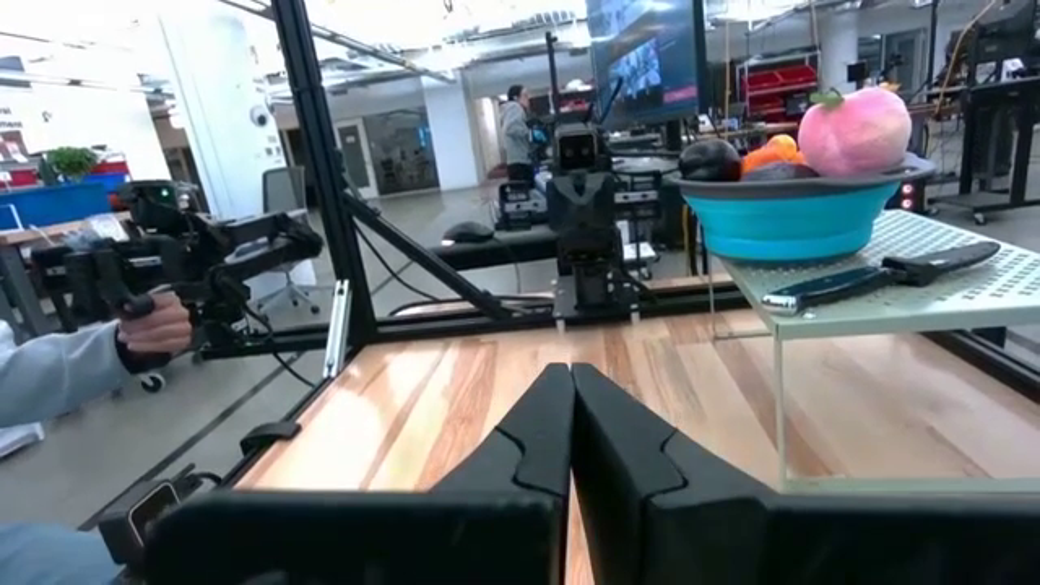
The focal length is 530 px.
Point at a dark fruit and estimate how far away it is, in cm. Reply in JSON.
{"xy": [709, 160], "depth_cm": 49.0}
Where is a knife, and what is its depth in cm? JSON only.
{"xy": [915, 270], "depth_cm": 37.5}
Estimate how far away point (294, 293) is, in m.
3.524
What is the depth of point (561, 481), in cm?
6.2
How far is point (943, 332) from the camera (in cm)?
56.1
